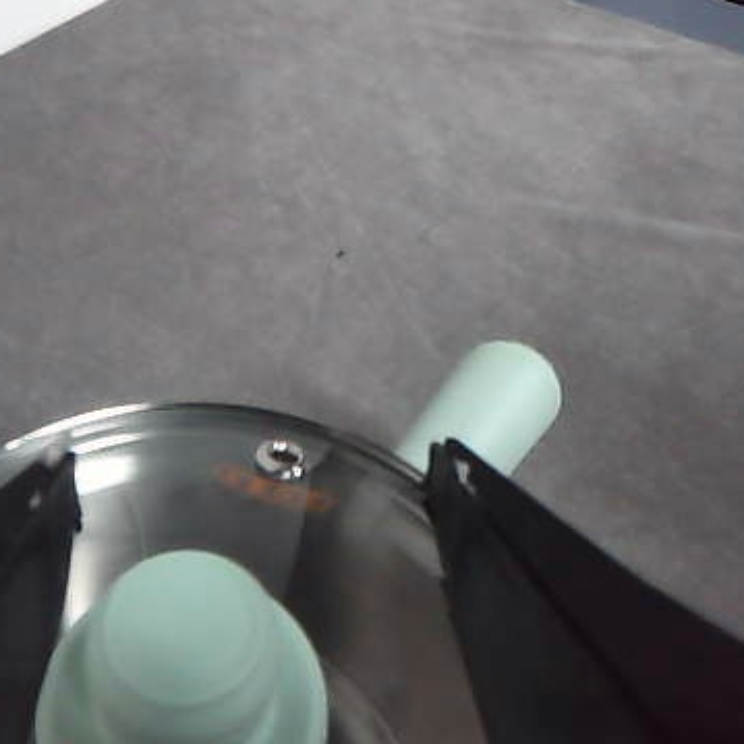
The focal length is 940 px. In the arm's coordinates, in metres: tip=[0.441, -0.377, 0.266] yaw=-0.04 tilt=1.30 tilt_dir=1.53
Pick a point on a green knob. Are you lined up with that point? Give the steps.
Green knob: at (179, 662)
Spot straight below the gripper: (265, 655)
Error right in the picture: about -0.013 m
Error up in the picture: about -0.003 m
Picture right, in the arm's axes = (cos(yaw), sin(yaw)) = (cos(-0.04), sin(-0.04)) = (0.999, -0.040)
Picture up, in the arm's axes = (-sin(yaw), cos(yaw)) = (0.040, 0.999)
Move = error right * picture right + error up * picture up = -0.013 * (0.999, -0.040) + (-0.003) * (0.040, 0.999) = (-0.013, -0.002) m
New position = tip + move = (0.441, -0.377) + (-0.013, -0.002) = (0.428, -0.379) m
Length of the move = sqrt((-0.013)^2 + (-0.002)^2) = 0.013 m
Lined up (within 0.02 m)? 0.013 < 0.02, so yes
